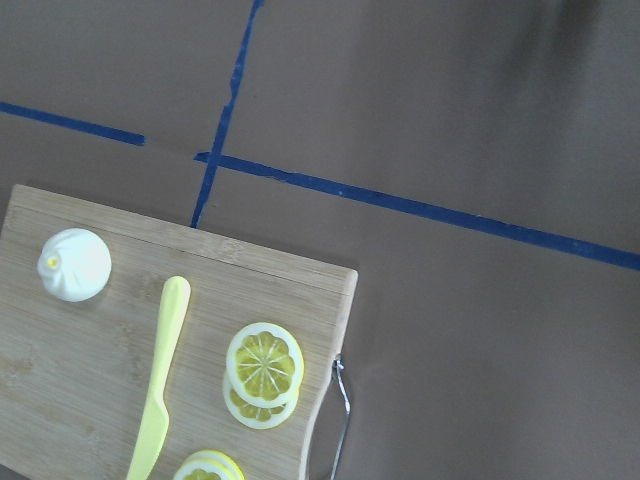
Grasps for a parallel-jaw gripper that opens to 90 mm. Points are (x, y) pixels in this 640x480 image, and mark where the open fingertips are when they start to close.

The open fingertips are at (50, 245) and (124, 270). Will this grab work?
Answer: Yes

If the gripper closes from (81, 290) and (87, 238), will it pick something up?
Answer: No

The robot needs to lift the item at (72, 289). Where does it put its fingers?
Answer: [[78, 313], [90, 217]]

